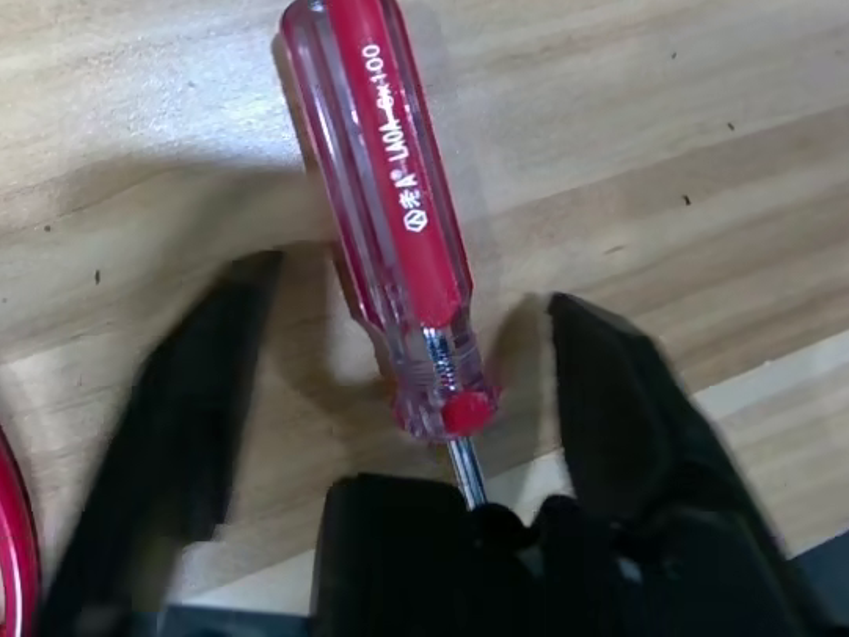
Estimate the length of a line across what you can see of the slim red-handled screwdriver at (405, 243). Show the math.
Actual size ≈ 2.2 cm
Edge pixels: (344, 260), (459, 229)
Size in pixels = √((459 - 344)² + (260 - 229)²) = 119 px
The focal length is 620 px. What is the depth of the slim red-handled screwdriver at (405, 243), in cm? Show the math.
Depth = focal length × actual size / size in pixels = 620 × 2.2 / 119 = 11.5 cm
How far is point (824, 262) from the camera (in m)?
0.152
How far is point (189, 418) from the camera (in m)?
0.084
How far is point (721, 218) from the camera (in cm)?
14.4
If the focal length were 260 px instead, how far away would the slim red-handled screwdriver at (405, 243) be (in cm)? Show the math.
Depth = focal length × actual size / size in pixels = 260 × 2.2 / 119 = 4.8 cm
